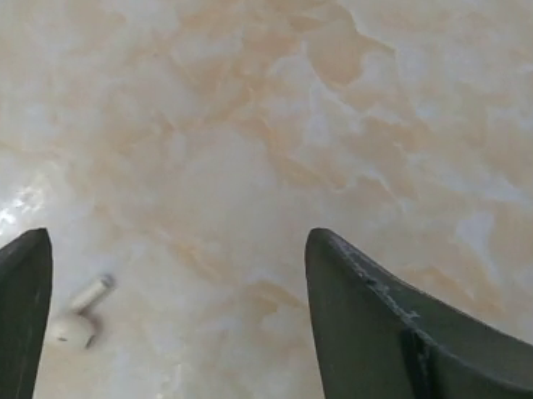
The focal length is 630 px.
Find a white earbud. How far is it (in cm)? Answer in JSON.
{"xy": [74, 330], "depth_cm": 24.9}
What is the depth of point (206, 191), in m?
0.25
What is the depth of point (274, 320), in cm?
23.7
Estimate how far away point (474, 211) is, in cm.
23.4
